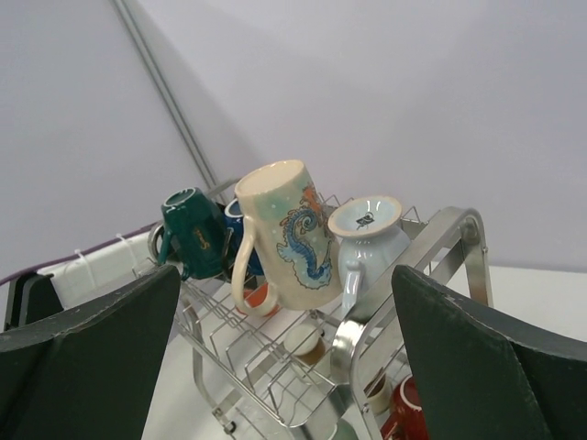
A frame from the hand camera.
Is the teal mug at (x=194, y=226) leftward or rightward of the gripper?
Left
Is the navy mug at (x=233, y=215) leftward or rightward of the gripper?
Left
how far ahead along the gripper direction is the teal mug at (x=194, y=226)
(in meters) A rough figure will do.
0.22m
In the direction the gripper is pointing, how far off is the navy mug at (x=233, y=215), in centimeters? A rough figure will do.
21cm
